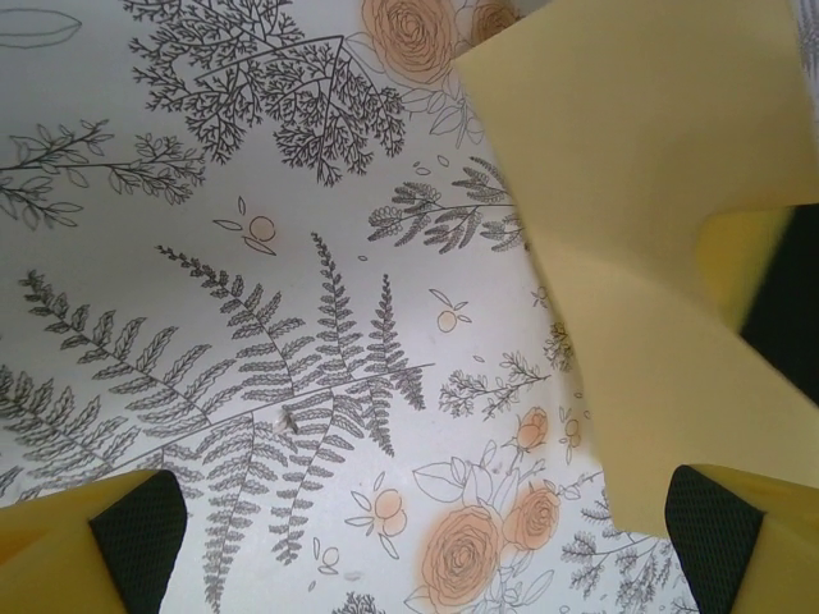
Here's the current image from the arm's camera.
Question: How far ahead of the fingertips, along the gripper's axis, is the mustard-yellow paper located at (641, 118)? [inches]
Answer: Close to 4.1 in.

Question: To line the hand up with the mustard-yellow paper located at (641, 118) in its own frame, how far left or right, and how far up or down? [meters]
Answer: Shift 0.072 m to the right and 0.057 m up.

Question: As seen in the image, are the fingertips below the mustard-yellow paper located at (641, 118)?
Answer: Yes.

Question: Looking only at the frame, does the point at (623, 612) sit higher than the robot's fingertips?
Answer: No.

